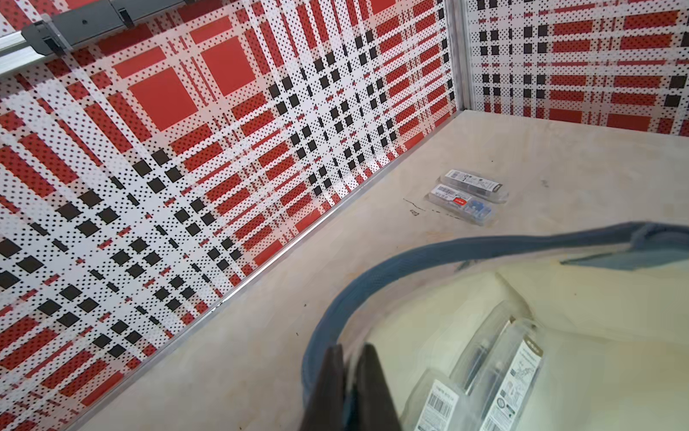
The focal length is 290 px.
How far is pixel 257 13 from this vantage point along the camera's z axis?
49.1cm

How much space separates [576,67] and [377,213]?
0.520 metres

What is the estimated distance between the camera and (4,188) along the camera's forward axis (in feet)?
1.280

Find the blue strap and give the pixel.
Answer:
(421, 260)

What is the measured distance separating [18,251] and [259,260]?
0.376m

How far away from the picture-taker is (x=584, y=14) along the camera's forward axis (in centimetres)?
54.3

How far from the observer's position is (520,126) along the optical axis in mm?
667

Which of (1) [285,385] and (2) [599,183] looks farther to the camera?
(2) [599,183]

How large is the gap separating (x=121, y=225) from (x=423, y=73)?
755 mm

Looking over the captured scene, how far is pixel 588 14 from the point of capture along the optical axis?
539 mm

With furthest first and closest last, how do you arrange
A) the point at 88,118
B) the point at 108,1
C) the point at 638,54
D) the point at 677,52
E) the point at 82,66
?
the point at 638,54, the point at 677,52, the point at 88,118, the point at 82,66, the point at 108,1

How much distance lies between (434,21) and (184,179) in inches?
27.59

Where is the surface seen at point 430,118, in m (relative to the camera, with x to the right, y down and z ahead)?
(0.255, -0.268, 0.837)

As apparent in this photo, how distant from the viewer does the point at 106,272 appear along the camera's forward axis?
0.504 metres

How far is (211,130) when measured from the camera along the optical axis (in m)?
0.519

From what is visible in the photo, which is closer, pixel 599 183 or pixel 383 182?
pixel 599 183

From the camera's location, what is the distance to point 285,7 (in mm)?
513

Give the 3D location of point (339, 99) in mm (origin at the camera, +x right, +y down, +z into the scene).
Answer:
(-10, -250, 651)
